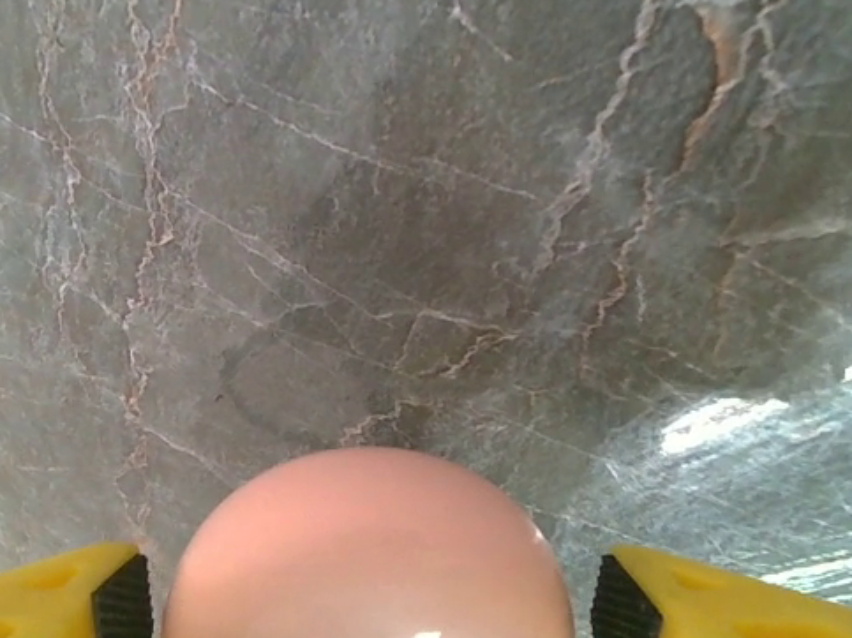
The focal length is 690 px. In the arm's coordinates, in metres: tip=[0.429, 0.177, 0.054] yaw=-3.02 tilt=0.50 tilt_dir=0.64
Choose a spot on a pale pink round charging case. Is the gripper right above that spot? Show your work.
Pale pink round charging case: at (367, 596)
Where the gripper would land: (458, 411)
Error right in the image ≈ 0.005 m (measured parallel to the ground, though from here the point appears left of the landing spot)
Error up in the image ≈ 0.019 m (measured parallel to the ground, though from here the point appears below the landing spot)
Image right, in the arm's axes = (cos(yaw), sin(yaw)) = (cos(-3.02), sin(-3.02)) = (-0.993, -0.121)
Image up, in the arm's axes = (-sin(yaw), cos(yaw)) = (0.121, -0.993)
Move = error right × image right + error up × image up = 0.005 × (-0.993, -0.121) + 0.019 × (0.121, -0.993) = (-0.003, -0.019) m
New position = tip + move = (0.429, 0.177) + (-0.003, -0.019) = (0.426, 0.158) m
Length of the move = √((-0.003)² + (-0.019)²) = 0.019 m
Lined up (within 0.02 m)? 0.019 < 0.02, so yes
